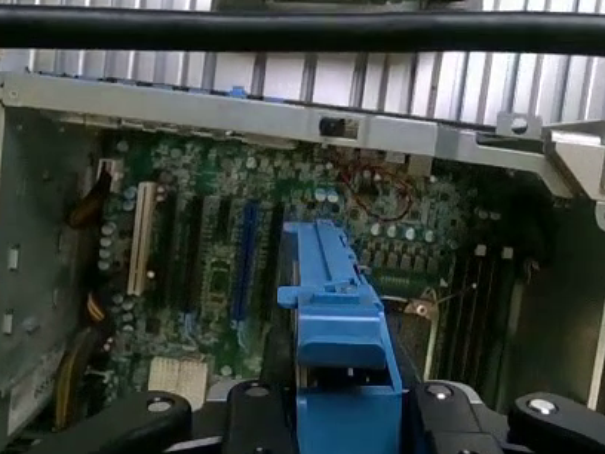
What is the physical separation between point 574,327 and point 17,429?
35.1 cm

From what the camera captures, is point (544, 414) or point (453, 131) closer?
point (544, 414)

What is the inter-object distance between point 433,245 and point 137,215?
0.229m

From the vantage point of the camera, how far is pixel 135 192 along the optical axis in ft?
1.459

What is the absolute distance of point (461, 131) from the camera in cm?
31.2

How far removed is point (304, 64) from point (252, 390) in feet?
1.239

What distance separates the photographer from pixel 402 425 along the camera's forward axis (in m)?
0.117

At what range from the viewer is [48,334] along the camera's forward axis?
39.8 centimetres

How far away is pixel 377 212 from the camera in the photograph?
1.492ft

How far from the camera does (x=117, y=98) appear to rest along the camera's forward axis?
29.1 centimetres

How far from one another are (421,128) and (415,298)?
199 millimetres

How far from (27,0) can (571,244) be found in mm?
434

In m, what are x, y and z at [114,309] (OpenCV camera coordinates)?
(-0.146, 0.064, 0.454)

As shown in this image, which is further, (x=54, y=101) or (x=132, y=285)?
(x=132, y=285)

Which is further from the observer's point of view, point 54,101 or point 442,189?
point 442,189

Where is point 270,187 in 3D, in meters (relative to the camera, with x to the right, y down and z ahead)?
(-0.025, -0.031, 0.452)

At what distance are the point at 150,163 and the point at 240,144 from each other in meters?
0.072

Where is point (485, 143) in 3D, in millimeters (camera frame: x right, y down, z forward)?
(98, -45, 313)

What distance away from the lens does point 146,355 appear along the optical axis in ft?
1.532

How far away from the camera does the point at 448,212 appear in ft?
1.496

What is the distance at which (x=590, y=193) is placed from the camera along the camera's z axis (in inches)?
11.99

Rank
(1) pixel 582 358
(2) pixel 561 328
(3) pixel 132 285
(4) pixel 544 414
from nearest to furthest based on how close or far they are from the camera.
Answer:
(4) pixel 544 414
(1) pixel 582 358
(2) pixel 561 328
(3) pixel 132 285

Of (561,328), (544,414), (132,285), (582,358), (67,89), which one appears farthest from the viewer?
(132,285)
